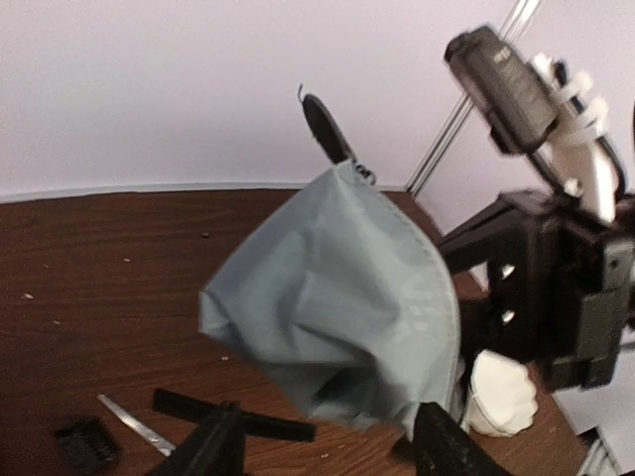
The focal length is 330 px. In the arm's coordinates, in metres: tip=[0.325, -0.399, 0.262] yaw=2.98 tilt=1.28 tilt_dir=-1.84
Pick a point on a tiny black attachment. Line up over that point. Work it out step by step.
Tiny black attachment: pixel (83, 440)
Spot straight below the gripper: below the picture
Gap right in the picture ≈ -0.147 m
Gap up in the picture ≈ 0.005 m
Picture right, in the arm's axes = (cos(yaw), sin(yaw)) = (cos(2.98), sin(2.98)) = (-0.987, 0.161)
Picture up, in the arm's axes = (-sin(yaw), cos(yaw)) = (-0.161, -0.987)
Move = gap right × picture right + gap up × picture up = -0.147 × (-0.987, 0.161) + 0.005 × (-0.161, -0.987) = (0.144, -0.029) m
Target = tip + move = (0.325, -0.399) + (0.144, -0.029) = (0.469, -0.428) m
Distance to move = √(0.144² + (-0.029)²) = 0.147 m
Lined up to begin with (within 0.02 m)? 0.147 ≥ 0.02, so no
